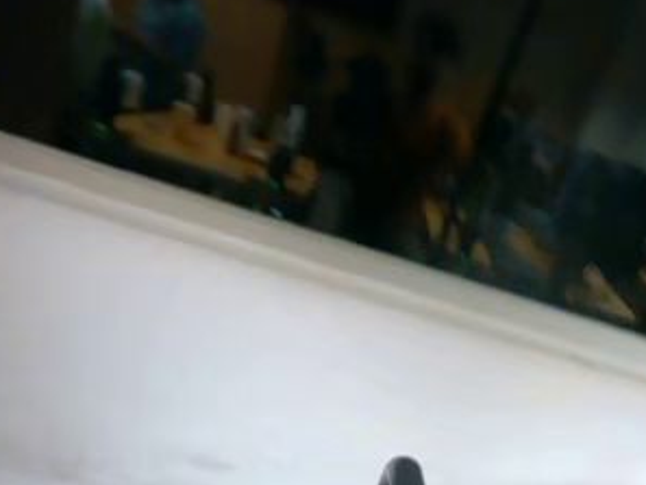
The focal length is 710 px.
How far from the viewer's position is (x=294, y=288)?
59.1 cm

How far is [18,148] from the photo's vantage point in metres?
0.606

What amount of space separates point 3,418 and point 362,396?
304 mm

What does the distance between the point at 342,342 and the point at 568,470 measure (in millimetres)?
243

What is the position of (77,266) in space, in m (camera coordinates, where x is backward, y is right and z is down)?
(-0.599, -0.193, 0.020)

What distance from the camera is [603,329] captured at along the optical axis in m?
0.615

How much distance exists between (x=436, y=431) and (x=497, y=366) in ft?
0.265

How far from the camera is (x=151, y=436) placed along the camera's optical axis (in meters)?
0.630

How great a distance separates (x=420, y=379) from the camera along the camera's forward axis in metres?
0.603

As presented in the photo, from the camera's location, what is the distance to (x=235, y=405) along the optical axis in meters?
0.619

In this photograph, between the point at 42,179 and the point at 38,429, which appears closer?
the point at 42,179

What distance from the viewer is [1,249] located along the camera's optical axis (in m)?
0.599

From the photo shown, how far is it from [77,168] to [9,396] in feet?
0.662

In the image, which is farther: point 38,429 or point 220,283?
point 38,429

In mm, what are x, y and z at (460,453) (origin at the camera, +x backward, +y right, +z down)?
(-617, 124, 190)

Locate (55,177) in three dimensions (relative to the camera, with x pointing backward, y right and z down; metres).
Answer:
(-0.591, -0.205, -0.050)

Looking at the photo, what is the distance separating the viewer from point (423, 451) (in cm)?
61.8

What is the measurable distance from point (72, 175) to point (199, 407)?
0.216m

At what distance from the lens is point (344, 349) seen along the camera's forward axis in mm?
601

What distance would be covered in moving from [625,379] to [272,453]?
0.320 m
